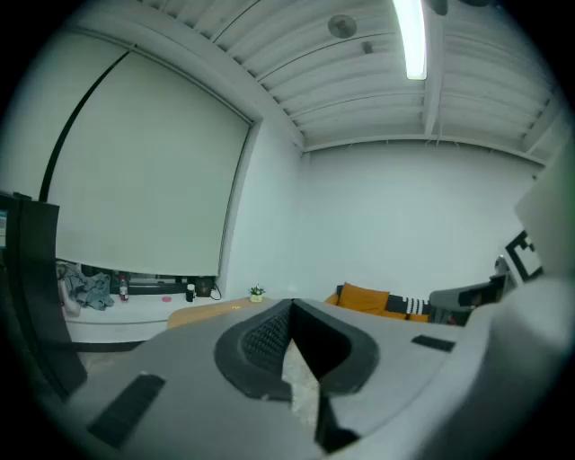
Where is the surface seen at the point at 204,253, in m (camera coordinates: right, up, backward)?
(-0.848, -0.236, -1.221)

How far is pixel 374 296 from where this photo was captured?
1255 millimetres

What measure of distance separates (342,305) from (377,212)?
1.23m

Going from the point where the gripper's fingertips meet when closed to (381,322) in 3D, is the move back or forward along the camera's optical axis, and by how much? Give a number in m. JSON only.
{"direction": "back", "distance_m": 0.049}

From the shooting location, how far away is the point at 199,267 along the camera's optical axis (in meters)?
1.17

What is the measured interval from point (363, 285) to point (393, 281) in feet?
1.20

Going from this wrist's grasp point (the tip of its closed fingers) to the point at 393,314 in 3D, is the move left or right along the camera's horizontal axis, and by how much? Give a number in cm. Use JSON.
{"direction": "right", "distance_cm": 109.5}

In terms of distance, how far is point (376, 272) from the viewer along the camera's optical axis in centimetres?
145.4

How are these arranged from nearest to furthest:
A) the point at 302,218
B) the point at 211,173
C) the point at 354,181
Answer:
the point at 211,173, the point at 354,181, the point at 302,218

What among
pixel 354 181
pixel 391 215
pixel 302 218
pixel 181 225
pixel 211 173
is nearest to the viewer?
pixel 181 225

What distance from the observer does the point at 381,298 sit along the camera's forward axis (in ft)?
3.93

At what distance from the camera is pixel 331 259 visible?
180.4 cm

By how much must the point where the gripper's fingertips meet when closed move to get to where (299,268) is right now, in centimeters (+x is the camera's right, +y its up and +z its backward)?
(15.3, -52.9, -192.2)

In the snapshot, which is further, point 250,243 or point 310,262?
point 310,262

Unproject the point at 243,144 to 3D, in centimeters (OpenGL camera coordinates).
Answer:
(-57.7, 110.3, -151.8)

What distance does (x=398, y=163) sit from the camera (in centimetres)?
146.2

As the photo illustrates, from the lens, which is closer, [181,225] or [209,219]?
[181,225]

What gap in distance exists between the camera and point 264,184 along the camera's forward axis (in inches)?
63.62

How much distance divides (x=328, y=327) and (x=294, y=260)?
208.6cm

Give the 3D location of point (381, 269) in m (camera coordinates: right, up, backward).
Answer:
(1.121, -0.473, -1.434)

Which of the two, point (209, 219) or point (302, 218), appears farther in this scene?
point (302, 218)

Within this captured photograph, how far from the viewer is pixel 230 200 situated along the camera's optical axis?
1445 mm

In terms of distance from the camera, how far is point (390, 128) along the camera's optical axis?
1.38 meters

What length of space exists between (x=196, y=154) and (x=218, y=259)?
1.10m

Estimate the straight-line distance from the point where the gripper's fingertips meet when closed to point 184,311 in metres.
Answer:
1.18

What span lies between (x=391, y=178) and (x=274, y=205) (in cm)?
163.8

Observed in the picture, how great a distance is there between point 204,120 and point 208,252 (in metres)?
1.41
